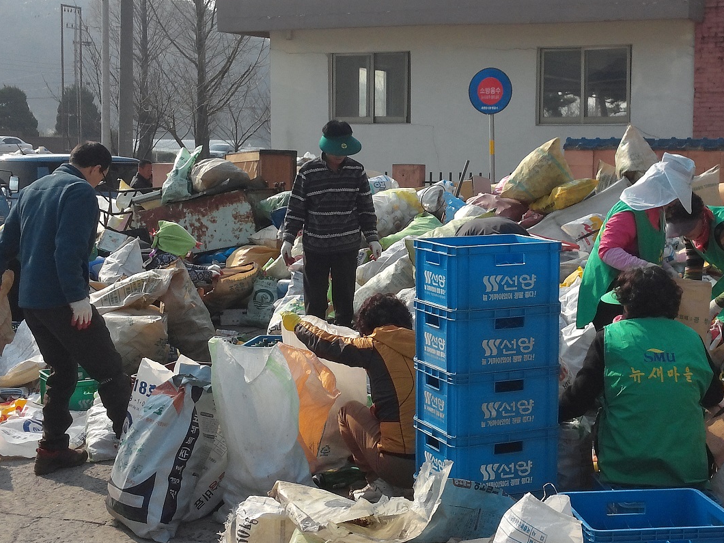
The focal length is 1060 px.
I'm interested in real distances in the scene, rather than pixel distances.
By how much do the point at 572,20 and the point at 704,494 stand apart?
11909 millimetres

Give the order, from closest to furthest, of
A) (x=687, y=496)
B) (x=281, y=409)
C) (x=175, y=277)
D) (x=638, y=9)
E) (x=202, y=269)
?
(x=687, y=496), (x=281, y=409), (x=175, y=277), (x=202, y=269), (x=638, y=9)

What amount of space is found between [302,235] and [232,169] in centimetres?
408

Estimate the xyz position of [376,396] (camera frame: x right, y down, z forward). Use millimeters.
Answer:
(69, 595, 5091)

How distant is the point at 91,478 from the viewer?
5791 millimetres

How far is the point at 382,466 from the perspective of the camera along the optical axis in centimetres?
511

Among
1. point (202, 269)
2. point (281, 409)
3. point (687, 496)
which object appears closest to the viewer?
point (687, 496)

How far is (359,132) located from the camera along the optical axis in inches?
665

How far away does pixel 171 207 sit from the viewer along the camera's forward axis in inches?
440

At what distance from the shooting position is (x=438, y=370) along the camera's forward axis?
4371mm

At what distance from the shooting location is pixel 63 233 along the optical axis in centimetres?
559

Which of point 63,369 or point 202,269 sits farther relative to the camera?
point 202,269

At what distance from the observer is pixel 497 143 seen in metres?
16.1

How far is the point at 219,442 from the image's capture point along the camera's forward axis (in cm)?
512

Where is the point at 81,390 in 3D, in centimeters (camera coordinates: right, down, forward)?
(-177, 75, 686)

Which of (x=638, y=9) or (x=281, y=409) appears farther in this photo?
(x=638, y=9)

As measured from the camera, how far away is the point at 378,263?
8.95m

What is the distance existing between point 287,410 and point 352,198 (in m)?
2.56

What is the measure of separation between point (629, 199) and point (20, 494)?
3477mm

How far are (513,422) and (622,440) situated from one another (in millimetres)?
446

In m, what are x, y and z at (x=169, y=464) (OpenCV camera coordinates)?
(-0.88, 0.88, 4.92)

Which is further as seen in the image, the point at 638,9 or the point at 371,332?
the point at 638,9

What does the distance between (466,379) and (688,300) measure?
1728 millimetres
